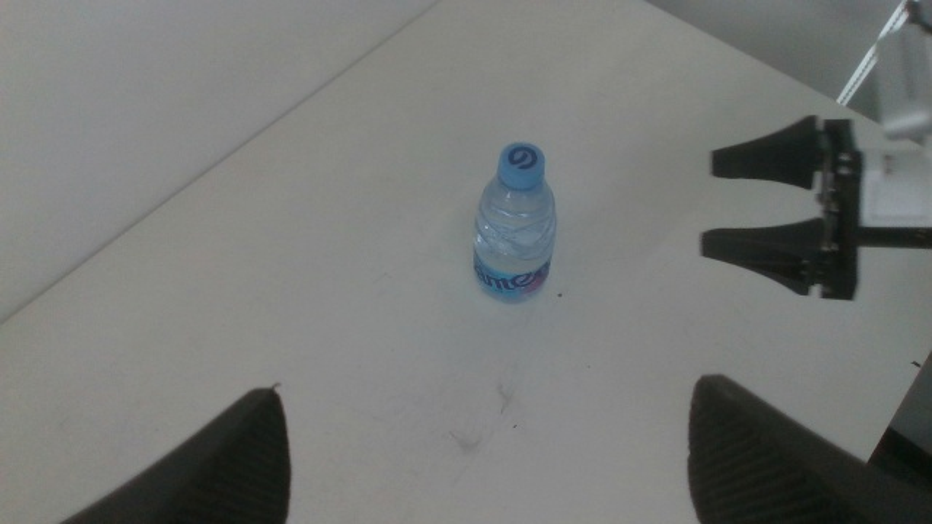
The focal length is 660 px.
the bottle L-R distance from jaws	32 millimeters right
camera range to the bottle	466 millimeters
